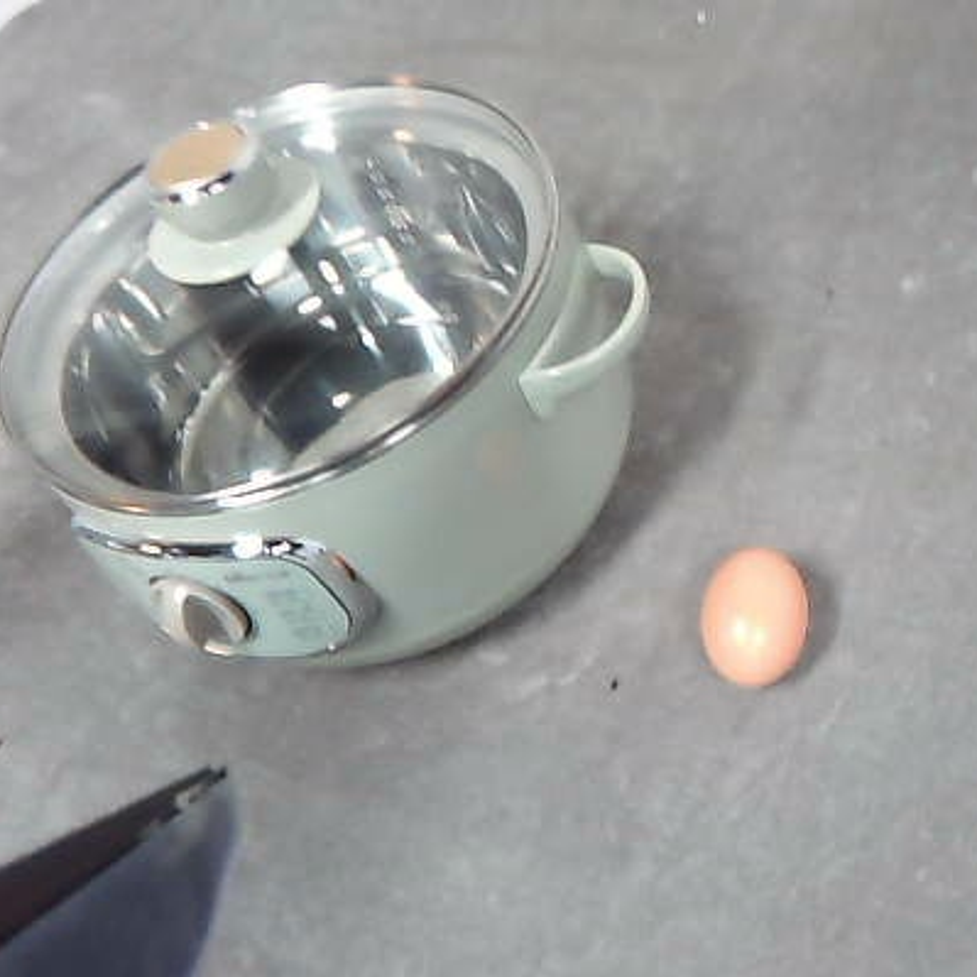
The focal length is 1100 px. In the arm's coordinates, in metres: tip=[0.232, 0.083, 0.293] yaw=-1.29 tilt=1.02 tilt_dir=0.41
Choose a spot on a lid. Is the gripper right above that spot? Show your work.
Lid: at (290, 287)
Going straight down, the gripper lands: below the image
Offset right in the image ≈ -0.200 m
Offset up in the image ≈ 0.359 m
Image right, in the arm's axes = (cos(yaw), sin(yaw)) = (cos(-1.29), sin(-1.29)) = (0.277, -0.961)
Image up, in the arm's axes = (-sin(yaw), cos(yaw)) = (0.961, 0.277)
Move = offset right × image right + offset up × image up = -0.200 × (0.277, -0.961) + 0.359 × (0.961, 0.277) = (0.290, 0.292) m
New position = tip + move = (0.232, 0.083) + (0.290, 0.292) = (0.522, 0.375) m
Distance to move = √(0.290² + 0.292²) = 0.412 m
Lined up (within 0.02 m)? 0.412 ≥ 0.02, so no
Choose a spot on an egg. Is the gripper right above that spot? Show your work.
Egg: at (757, 601)
Going straight down, the gripper lands: below the image
Offset right in the image ≈ 0.001 m
Offset up in the image ≈ 0.189 m
Image right, in the arm's axes = (cos(yaw), sin(yaw)) = (cos(-1.29), sin(-1.29)) = (0.277, -0.961)
Image up, in the arm's axes = (-sin(yaw), cos(yaw)) = (0.961, 0.277)
Move = offset right × image right + offset up × image up = 0.001 × (0.277, -0.961) + 0.189 × (0.961, 0.277) = (0.182, 0.051) m
New position = tip + move = (0.232, 0.083) + (0.182, 0.051) = (0.414, 0.134) m
Distance to move = √(0.182² + 0.051²) = 0.189 m
Lined up (within 0.02 m)? 0.189 ≥ 0.02, so no
